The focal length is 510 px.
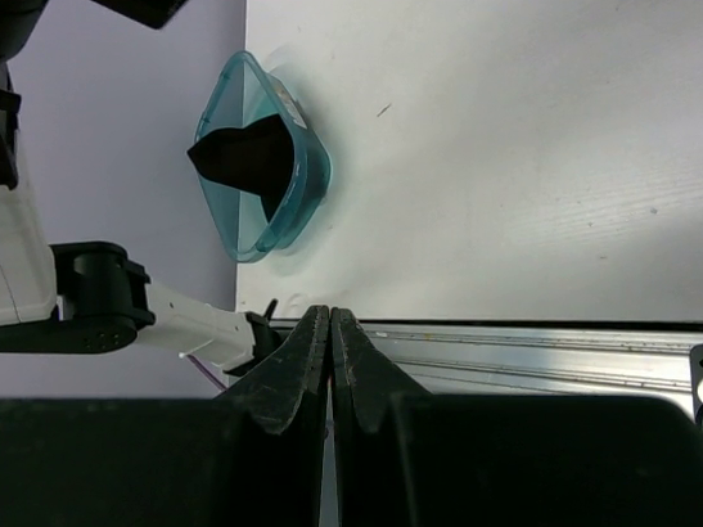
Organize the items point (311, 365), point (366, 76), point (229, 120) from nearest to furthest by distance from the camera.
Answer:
1. point (311, 365)
2. point (366, 76)
3. point (229, 120)

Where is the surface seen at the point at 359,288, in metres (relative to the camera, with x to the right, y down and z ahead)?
(0.010, 0.034, 0.708)

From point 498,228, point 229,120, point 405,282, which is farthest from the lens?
point 229,120

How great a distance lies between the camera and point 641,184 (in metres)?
0.444

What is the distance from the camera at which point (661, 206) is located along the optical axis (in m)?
0.432

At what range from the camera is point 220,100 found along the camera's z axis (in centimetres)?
94.6

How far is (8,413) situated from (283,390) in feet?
0.178

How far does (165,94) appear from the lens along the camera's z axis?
966 millimetres

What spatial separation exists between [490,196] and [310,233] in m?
0.331

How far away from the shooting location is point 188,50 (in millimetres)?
1007

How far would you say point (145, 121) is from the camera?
93.5cm

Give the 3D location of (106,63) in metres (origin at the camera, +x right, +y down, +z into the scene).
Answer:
(-0.450, -0.366, 0.891)

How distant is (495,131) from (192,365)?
0.706m

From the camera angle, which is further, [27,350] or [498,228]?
[498,228]

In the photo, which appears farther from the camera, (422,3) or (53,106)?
(53,106)

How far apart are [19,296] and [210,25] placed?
851 mm

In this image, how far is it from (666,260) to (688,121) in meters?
0.116

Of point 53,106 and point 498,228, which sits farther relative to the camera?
point 53,106

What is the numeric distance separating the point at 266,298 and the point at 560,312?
0.531 metres

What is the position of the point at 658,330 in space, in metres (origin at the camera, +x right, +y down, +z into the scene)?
(0.254, 0.056, 0.429)

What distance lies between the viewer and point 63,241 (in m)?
0.822

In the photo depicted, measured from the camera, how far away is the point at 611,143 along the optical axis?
46.5 centimetres

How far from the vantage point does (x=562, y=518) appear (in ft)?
0.097
